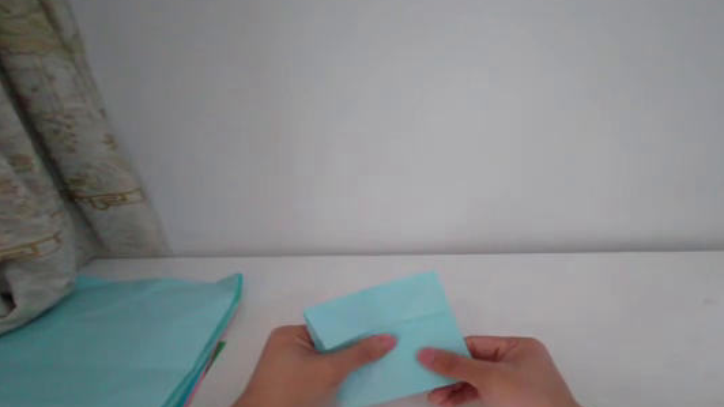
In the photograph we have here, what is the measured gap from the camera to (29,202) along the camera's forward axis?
35.2 cm

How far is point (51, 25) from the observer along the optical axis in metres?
0.39

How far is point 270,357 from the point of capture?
0.920 feet

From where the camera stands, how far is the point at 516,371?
0.26 metres

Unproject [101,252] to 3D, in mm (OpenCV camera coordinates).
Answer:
(-343, 88, 576)

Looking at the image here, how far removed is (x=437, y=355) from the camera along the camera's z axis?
0.958ft

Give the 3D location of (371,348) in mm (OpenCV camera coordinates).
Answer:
(8, 140, 296)

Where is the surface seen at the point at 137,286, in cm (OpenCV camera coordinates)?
(-25.4, 12.7, 48.8)

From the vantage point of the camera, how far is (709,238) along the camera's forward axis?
1.652 feet

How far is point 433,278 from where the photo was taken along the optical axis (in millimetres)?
317

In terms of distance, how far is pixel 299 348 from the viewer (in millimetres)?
279

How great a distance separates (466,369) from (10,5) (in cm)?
47.3

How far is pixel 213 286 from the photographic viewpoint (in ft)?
1.56
